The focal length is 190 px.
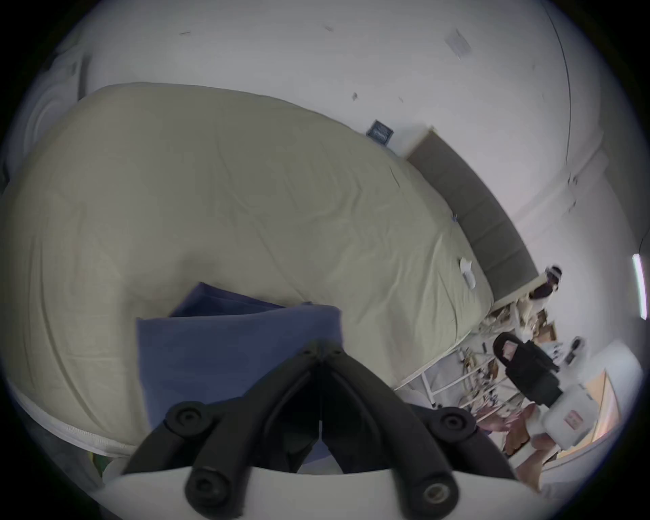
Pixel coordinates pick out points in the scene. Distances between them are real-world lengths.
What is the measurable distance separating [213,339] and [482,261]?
3.682 feet

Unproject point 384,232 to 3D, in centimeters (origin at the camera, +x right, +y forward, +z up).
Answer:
(14.7, 46.3, 7.2)

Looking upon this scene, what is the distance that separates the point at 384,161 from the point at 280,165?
64.6cm

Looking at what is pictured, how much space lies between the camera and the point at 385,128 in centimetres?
105.3

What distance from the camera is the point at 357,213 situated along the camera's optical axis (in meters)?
0.439

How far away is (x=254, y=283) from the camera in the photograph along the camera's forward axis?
0.760 feet

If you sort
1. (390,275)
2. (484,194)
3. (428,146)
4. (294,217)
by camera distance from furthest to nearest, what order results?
(428,146) → (484,194) → (390,275) → (294,217)

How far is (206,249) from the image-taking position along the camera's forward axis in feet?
0.711

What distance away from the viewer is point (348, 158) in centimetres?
60.5

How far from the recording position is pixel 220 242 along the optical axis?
0.763ft

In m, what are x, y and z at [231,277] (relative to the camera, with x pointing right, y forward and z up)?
(-0.116, 0.220, -0.021)

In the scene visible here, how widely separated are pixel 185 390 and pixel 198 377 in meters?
0.020

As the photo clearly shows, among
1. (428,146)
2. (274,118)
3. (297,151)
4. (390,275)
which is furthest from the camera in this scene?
(428,146)

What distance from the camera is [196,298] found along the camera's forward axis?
0.173 meters

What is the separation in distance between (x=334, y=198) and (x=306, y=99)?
2.707ft

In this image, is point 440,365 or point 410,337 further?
point 440,365

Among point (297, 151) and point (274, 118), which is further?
point (274, 118)

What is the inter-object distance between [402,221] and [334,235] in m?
0.304

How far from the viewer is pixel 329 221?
37.0 cm

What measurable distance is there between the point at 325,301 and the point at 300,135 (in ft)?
1.745

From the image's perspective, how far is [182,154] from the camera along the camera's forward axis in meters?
0.264

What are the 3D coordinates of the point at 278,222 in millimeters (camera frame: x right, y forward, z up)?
(-76, 303, 63)

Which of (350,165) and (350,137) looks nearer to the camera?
(350,165)
